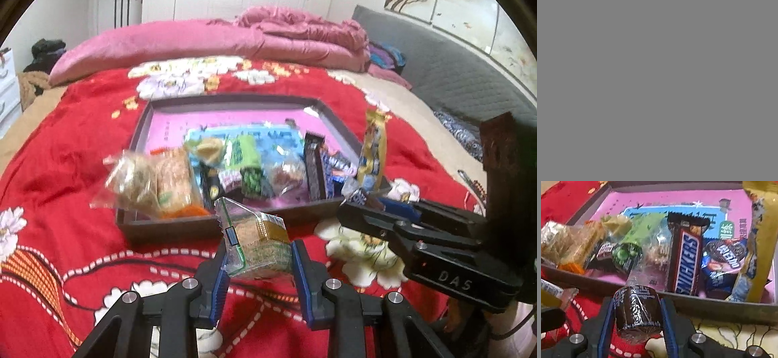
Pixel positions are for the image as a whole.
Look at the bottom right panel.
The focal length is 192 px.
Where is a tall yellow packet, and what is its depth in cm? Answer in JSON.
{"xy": [760, 235], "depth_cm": 10.9}
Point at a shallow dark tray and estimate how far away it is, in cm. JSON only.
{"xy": [740, 309], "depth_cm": 12.8}
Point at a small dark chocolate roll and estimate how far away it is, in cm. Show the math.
Location: (639, 312)
Edges: (615, 317), (660, 310)
Size in pixels = √((660 − 615)² + (317 − 310)²) = 46 px
Actual size ≈ 2.6 cm
Depth = focal length × actual size ÷ size in pixels = 192 × 2.6 ÷ 46 = 10.9 cm
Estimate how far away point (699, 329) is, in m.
0.149
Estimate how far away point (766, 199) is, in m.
0.105
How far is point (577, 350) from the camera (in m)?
0.072
